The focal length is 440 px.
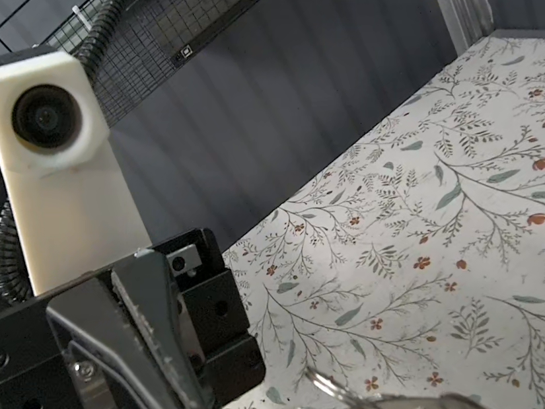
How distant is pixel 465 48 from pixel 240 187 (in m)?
0.430

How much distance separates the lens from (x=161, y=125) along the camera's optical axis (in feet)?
2.284

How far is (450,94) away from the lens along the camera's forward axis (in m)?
0.681

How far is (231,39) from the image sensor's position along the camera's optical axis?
0.694 m

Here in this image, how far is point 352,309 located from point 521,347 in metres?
0.164

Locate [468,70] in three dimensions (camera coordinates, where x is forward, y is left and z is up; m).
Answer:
(0.703, -0.280, 0.180)

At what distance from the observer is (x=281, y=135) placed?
30.19 inches

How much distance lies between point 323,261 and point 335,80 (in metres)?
0.330

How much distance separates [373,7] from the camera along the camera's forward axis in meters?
0.753

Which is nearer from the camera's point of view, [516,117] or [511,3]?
[516,117]

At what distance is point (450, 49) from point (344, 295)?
0.515m

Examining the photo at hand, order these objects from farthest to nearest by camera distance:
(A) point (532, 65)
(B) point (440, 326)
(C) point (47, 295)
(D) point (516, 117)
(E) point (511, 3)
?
1. (E) point (511, 3)
2. (A) point (532, 65)
3. (D) point (516, 117)
4. (B) point (440, 326)
5. (C) point (47, 295)

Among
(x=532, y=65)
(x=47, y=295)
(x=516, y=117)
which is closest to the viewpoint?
(x=47, y=295)

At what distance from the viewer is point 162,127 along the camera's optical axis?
0.697 metres

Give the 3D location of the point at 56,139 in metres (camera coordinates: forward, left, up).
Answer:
(0.145, 0.074, 0.020)

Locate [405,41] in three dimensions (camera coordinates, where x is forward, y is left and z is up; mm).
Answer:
(788, -213, 249)

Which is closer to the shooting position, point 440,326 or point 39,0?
point 440,326

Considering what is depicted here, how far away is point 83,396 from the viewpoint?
5.78 inches

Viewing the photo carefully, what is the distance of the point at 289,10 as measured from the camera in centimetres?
70.9

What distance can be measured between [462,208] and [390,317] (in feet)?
0.474

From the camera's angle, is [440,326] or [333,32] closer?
[440,326]

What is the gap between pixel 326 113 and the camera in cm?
78.3

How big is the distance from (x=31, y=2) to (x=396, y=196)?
0.535 metres
